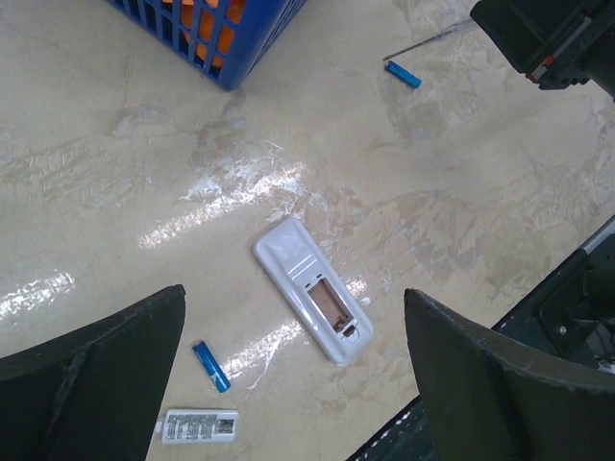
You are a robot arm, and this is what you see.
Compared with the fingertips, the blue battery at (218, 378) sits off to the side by 7 cm to the left.
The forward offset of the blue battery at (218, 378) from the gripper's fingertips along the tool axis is 3 cm.
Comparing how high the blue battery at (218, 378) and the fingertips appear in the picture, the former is lower.
